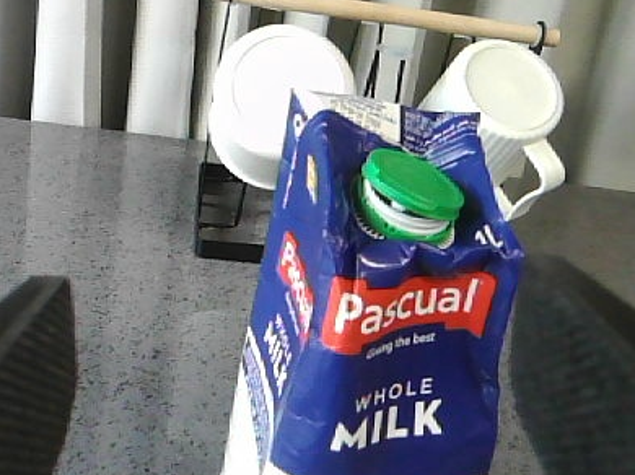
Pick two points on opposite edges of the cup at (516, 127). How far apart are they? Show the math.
Physical size ≈ 9.9 cm
Endpoints: (460, 54), (560, 183)
Apparent size = √((560 − 460)² + (183 − 54)²) = 163 px
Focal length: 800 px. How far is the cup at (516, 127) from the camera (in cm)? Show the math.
Depth = focal length × physical size ÷ apparent size = 800 × 9.9 ÷ 163 = 48.6 cm
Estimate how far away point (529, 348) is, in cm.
11.0
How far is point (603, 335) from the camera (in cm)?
8.9
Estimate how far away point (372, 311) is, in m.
0.21
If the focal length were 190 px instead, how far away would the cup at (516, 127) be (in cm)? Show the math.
Depth = focal length × physical size ÷ apparent size = 190 × 9.9 ÷ 163 = 11.5 cm
